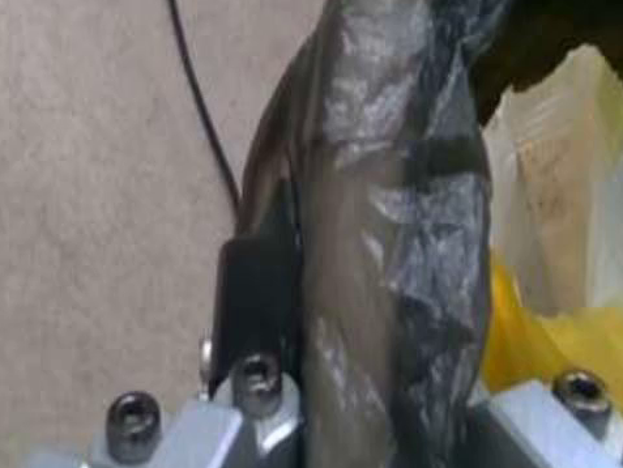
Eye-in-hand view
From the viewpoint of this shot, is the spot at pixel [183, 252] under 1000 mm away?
Yep
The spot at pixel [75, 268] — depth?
Approx. 493 mm
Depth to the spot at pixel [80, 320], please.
Approx. 476 mm
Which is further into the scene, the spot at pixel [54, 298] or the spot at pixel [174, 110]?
The spot at pixel [174, 110]
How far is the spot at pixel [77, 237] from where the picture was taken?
Approx. 505 mm
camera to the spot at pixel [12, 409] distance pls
Approx. 436 mm
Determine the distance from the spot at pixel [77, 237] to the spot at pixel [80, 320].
Approx. 58 mm
